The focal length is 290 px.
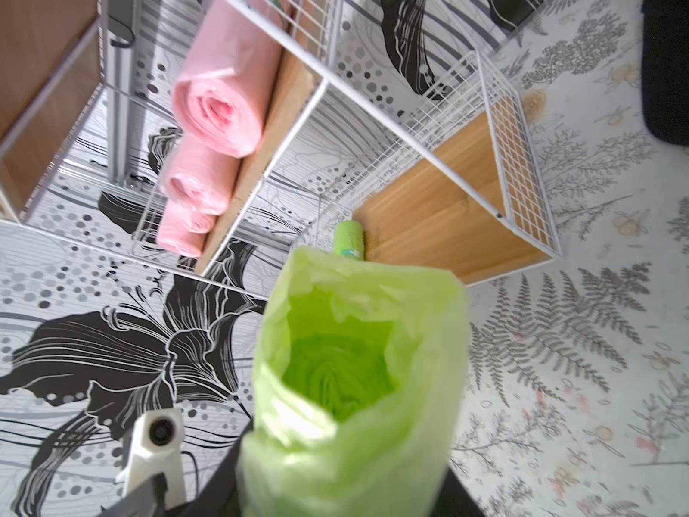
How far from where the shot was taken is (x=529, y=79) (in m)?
0.33

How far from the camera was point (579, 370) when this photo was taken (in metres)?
0.23

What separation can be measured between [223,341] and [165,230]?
44.5 centimetres

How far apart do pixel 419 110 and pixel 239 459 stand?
52.9cm

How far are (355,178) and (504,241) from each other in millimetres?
358

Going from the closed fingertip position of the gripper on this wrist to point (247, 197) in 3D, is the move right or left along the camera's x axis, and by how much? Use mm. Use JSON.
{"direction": "left", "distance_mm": 67}

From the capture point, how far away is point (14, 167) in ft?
0.74

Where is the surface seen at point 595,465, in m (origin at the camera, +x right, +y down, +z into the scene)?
(0.173, 0.133, 0.207)

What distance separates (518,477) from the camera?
0.789 ft

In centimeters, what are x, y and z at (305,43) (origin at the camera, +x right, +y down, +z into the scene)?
(-1.9, -9.4, 13.5)

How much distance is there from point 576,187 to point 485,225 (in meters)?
0.08

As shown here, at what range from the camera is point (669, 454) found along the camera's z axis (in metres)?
0.18

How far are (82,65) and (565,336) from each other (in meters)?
0.50

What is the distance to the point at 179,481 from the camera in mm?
220

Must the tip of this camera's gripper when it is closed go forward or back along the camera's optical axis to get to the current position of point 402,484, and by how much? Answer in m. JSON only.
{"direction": "back", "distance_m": 0.036}

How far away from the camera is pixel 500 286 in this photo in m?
0.29

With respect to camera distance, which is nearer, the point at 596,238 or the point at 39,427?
the point at 596,238

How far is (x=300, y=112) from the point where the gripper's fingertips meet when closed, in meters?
0.13

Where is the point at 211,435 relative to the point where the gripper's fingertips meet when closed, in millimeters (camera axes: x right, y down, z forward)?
(-277, 295, 499)

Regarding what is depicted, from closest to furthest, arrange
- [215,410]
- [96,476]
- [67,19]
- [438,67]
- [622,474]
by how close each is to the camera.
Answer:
[622,474] < [67,19] < [438,67] < [96,476] < [215,410]

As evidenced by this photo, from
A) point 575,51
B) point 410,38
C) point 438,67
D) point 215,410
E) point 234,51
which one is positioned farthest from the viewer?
point 215,410

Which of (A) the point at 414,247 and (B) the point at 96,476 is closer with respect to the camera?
(A) the point at 414,247

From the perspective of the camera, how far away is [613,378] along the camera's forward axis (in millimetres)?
212

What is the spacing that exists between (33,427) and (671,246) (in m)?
0.81

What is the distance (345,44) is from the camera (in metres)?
0.42

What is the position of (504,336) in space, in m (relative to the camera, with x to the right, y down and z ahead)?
(0.149, 0.068, 0.278)

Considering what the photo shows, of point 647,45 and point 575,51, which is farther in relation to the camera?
point 575,51
